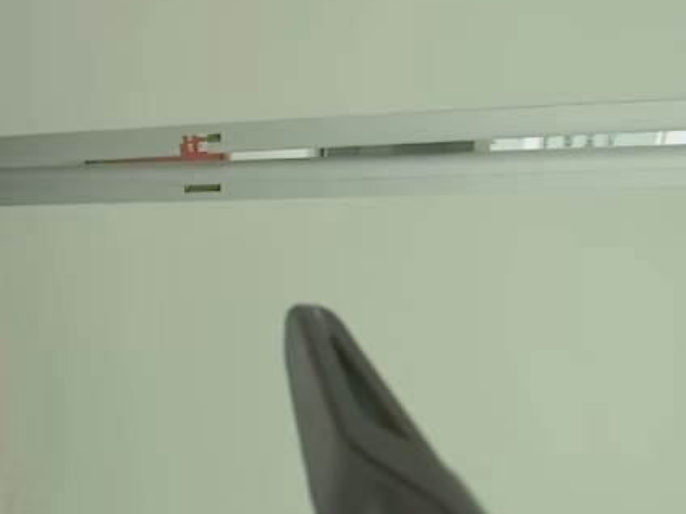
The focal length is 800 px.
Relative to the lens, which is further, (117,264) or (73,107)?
(117,264)

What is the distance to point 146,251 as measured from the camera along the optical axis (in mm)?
792

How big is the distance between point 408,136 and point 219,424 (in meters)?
0.387

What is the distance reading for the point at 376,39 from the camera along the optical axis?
2.368 ft

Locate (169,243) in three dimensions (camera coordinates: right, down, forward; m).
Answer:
(-0.171, -0.015, 0.790)

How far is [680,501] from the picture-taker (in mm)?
1059

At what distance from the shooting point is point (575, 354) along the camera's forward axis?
929mm

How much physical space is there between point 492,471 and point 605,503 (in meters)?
0.147

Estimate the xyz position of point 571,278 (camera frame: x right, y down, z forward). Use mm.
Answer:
(216, 23, 879)

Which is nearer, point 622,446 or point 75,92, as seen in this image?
point 75,92

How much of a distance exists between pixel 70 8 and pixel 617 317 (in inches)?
24.51

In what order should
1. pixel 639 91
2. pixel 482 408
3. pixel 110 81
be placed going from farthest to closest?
1. pixel 482 408
2. pixel 639 91
3. pixel 110 81

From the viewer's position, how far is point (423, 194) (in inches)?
31.78

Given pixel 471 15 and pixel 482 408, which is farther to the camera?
pixel 482 408

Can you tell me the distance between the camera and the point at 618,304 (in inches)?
35.52

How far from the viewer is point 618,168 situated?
32.37 inches

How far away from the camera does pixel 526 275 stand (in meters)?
0.869

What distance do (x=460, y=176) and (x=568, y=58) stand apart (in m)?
0.131

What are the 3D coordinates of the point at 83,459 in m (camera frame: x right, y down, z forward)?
(-0.307, 0.249, 0.920)

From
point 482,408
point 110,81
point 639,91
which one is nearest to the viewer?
point 110,81

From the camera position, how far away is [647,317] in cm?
91.5

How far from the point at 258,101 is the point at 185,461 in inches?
17.84

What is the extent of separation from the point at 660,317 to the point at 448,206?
26.1 centimetres
